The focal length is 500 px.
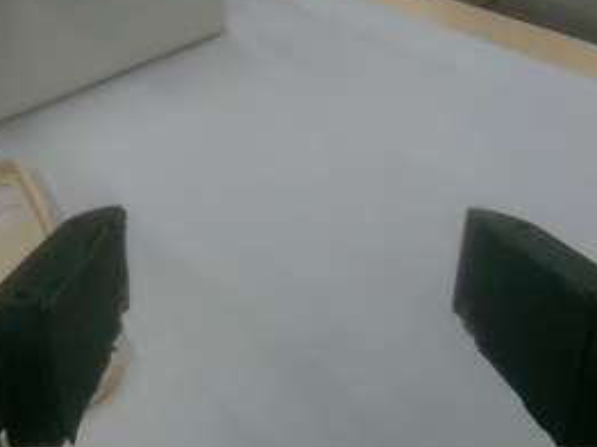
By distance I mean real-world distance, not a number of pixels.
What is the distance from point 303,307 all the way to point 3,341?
0.166 meters

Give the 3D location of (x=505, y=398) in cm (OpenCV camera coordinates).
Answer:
(7.7, 6.6, 19.7)

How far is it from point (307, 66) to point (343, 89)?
1.54 inches

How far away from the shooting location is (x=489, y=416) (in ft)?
0.629

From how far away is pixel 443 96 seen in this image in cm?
33.6

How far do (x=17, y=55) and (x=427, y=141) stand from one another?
0.851ft

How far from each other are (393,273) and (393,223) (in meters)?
0.032

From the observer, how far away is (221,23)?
0.387m

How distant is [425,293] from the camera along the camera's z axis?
22.9 cm

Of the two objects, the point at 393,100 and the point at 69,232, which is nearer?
the point at 69,232

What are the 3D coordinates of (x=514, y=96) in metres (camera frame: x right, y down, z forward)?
(0.140, -0.084, 0.335)

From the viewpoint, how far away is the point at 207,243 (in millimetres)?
245

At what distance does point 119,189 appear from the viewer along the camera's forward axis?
271 mm

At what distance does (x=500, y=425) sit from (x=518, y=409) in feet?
0.033

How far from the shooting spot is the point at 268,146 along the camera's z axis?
29.9 cm

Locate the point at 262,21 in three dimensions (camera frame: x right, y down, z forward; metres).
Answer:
(-0.031, -0.172, 0.411)

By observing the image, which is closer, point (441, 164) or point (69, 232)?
point (69, 232)

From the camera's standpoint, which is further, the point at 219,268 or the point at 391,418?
the point at 219,268

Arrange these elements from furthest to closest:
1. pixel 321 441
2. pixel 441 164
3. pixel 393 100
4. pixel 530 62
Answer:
1. pixel 530 62
2. pixel 393 100
3. pixel 441 164
4. pixel 321 441

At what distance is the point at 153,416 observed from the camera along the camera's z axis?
0.613ft

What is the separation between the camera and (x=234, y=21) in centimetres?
41.1

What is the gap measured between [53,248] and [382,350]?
0.521 feet

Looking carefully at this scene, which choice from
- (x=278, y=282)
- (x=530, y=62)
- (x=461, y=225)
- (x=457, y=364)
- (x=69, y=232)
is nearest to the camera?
(x=69, y=232)
